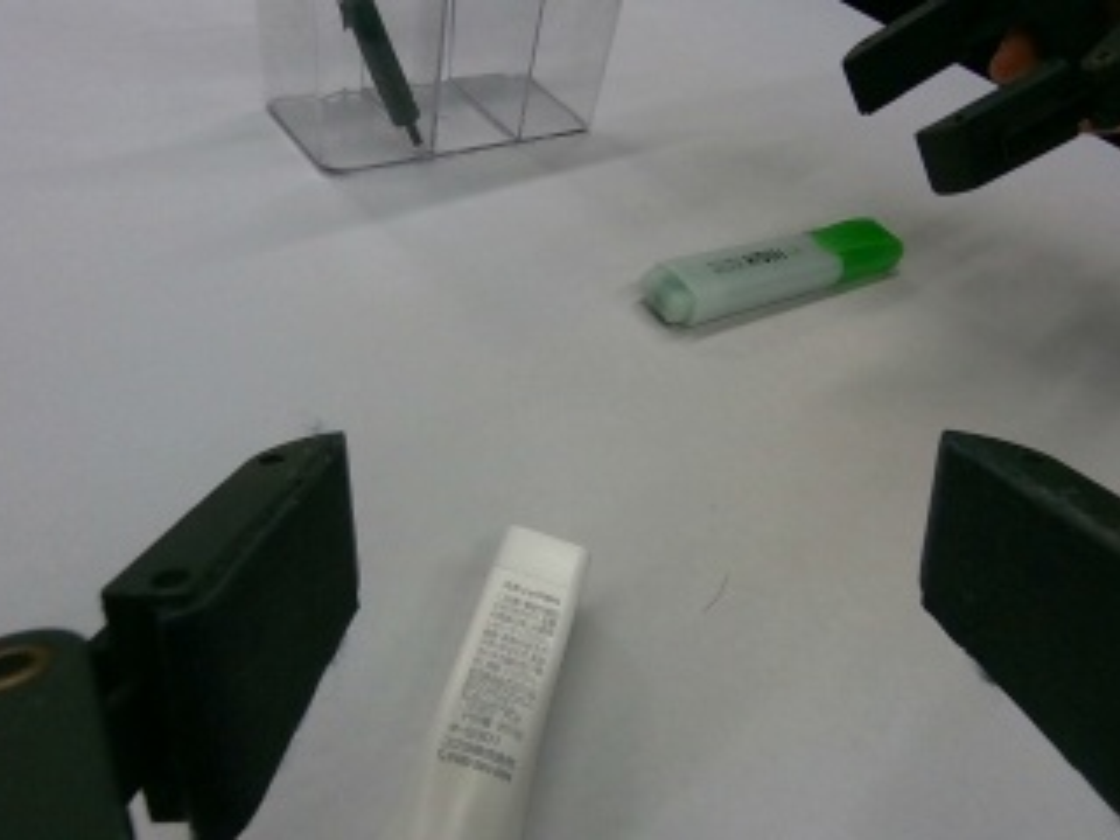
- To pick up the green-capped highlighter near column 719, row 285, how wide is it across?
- 22 millimetres
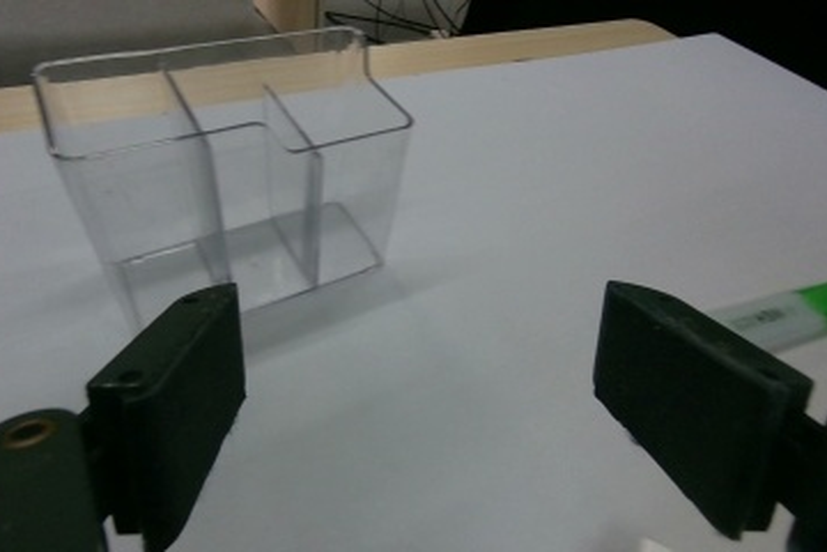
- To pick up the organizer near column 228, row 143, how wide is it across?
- 128 millimetres
